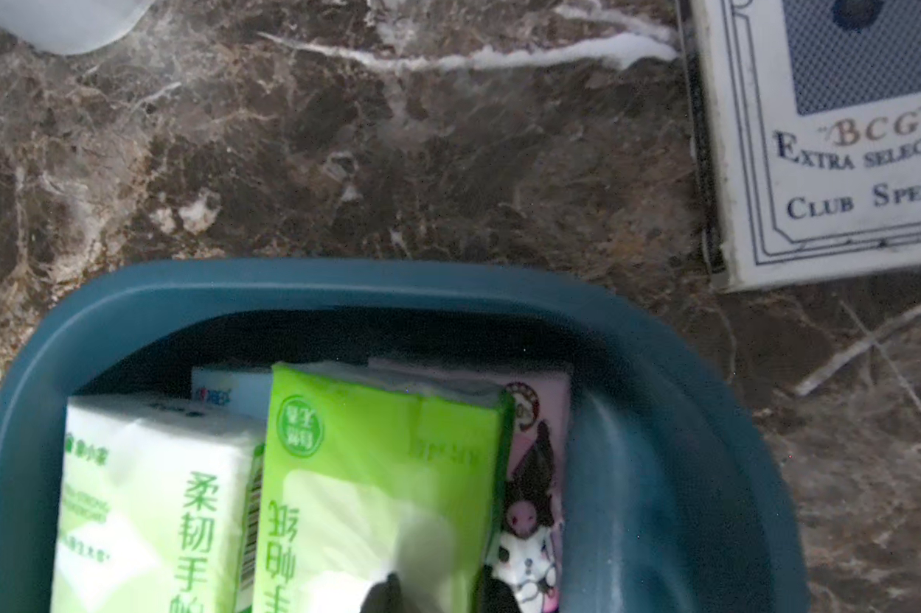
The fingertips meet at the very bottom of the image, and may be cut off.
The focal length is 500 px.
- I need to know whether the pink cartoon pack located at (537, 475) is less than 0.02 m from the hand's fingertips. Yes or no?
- no
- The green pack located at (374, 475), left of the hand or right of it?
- left
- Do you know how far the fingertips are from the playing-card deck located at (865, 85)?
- 0.142 m
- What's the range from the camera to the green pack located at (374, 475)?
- 0.095 m
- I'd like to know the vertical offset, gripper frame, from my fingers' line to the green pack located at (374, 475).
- up by 0.020 m
